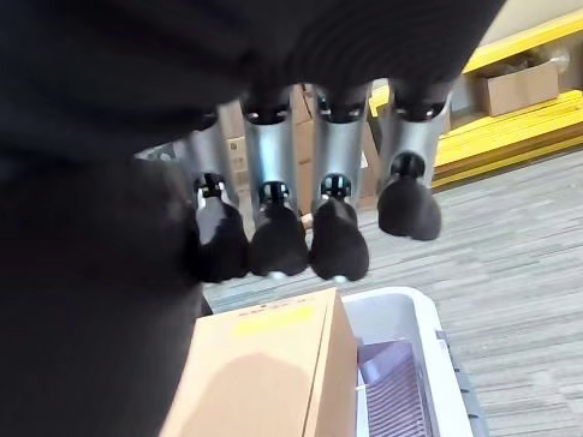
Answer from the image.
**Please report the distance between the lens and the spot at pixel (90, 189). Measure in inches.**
It's about 2.8 inches away.

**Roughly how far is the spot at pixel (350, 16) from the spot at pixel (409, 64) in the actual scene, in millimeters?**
They're about 21 millimeters apart.

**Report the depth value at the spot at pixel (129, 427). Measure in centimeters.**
7.8 centimeters or so.

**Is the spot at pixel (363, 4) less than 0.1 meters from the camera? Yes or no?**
Yes.

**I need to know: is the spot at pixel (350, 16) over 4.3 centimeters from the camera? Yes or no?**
Yes.

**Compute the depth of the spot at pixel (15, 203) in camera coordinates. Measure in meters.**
Roughly 0.061 meters.

